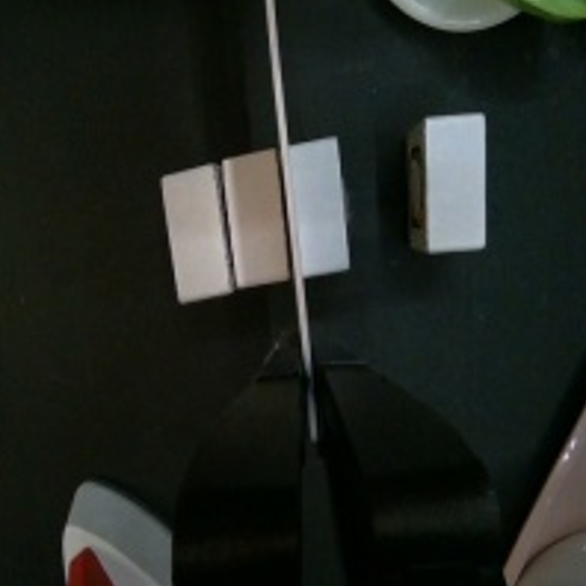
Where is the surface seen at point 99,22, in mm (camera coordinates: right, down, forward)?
(-84, -88, 202)

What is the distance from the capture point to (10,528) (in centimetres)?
21.8

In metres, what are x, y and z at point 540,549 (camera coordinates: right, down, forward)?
(0.113, 0.088, 0.209)

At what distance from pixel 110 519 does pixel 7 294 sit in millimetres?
91

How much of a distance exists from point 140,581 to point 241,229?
0.126 metres

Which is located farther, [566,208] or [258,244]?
[566,208]

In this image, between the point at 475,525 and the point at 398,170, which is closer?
the point at 475,525

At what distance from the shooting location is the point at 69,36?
0.203 m

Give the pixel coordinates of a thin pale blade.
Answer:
(282, 140)

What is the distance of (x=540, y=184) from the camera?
201mm

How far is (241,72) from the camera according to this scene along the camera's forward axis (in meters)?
0.202

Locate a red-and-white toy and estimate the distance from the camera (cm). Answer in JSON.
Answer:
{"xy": [116, 566], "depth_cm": 20.0}

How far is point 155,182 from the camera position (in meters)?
0.206

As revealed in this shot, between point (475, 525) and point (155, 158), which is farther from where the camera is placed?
point (155, 158)

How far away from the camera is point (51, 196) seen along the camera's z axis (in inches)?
8.16

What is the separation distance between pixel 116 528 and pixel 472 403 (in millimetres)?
165

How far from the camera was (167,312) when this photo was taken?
209 mm

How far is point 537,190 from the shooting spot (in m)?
0.202

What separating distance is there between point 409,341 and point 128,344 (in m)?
0.127
